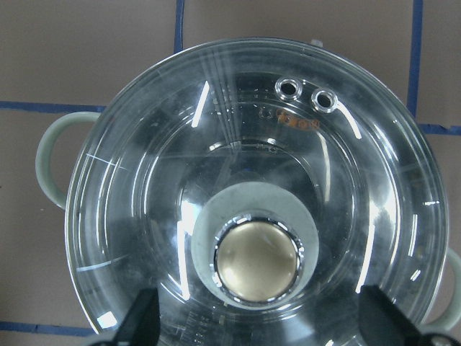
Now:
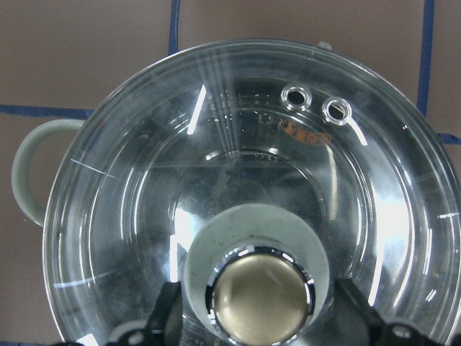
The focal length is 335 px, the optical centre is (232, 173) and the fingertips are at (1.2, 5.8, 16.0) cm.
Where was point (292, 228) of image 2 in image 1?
[285, 202]
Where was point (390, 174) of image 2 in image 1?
[378, 160]
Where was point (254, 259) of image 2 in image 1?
[251, 226]
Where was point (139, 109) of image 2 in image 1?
[149, 102]
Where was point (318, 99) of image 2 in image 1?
[308, 90]
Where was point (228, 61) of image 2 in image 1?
[229, 58]
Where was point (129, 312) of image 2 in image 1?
[142, 280]
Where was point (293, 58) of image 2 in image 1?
[286, 54]
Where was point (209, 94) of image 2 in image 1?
[212, 89]
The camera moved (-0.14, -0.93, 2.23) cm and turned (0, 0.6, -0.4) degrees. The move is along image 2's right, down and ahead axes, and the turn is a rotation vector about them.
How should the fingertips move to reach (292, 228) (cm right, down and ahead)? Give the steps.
Match in image 1: (285, 202)
Lens distortion: small
With the camera's turn undone = (285, 202) rotated by (0, -0.6, 0.4) degrees = (281, 202)
Parallax in y = 202 − 228 = -26 px
Pixels from centre = 202 − 173 = 29 px
Depth = (focal length × move down − pixels from centre × move ahead) ÷ parallax = (335 × (-0.93) − 29 × 2.23) ÷ (-26) = (-311.55 − 64.67) ÷ (-26) = -376.22 ÷ (-26) = 14.5 cm
Right of the camera = (x − centre x) × depth ÷ focal length = (292 − 232) × 14.5 ÷ 335 = 2.6 cm
Down from the camera = (y − centre y) × depth ÷ focal length = (228 − 173) × 14.5 ÷ 335 = 2.4 cm
Offset = (right, down, depth) − fingertips = (2.6, 2.4, 14.5) − (1.2, 5.8, 16.0) = (1.4, -3.4, -1.5) cm
Between the fingers? no
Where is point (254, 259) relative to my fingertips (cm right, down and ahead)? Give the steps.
Match in image 1: (251, 226)
Lens distortion: small
With the camera's turn undone = (251, 226) rotated by (0, -0.6, 0.4) degrees = (247, 226)
Parallax in y = 226 − 259 = -33 px
Pixels from centre = 226 − 173 = 53 px
Depth = (focal length × move down − pixels from centre × move ahead) ÷ parallax = (335 × (-0.93) − 53 × 2.23) ÷ (-33) = (-311.55 − 118.19) ÷ (-33) = -429.74 ÷ (-33) = 13.0 cm
Right of the camera = (x − centre x) × depth ÷ focal length = (254 − 232) × 13.0 ÷ 335 = 0.9 cm
Down from the camera = (y − centre y) × depth ÷ focal length = (259 − 173) × 13.0 ÷ 335 = 3.3 cm
Offset = (right, down, depth) − fingertips = (0.9, 3.3, 13.0) − (1.2, 5.8, 16.0) = (-0.3, -2.5, -3.0) cm
Between the fingers? no
